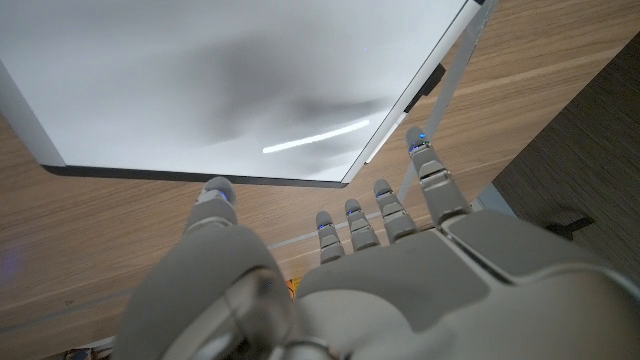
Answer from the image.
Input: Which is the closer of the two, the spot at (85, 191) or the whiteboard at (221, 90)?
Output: The whiteboard at (221, 90).
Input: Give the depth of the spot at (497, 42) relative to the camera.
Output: Roughly 20 centimetres.
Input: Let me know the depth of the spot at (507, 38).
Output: Roughly 20 centimetres.
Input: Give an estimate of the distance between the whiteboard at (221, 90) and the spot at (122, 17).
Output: Roughly 6 centimetres.
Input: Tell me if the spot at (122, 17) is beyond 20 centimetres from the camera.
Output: No.
